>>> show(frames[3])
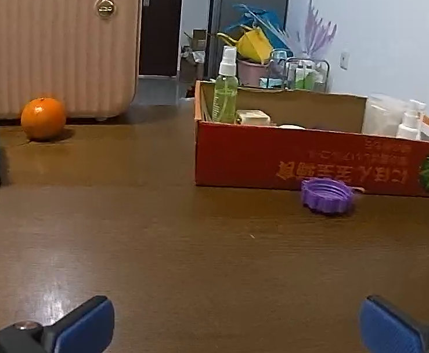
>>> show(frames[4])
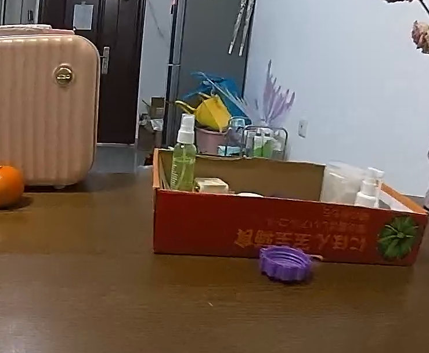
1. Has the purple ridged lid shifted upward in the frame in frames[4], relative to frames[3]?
No
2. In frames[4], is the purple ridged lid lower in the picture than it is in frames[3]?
Yes
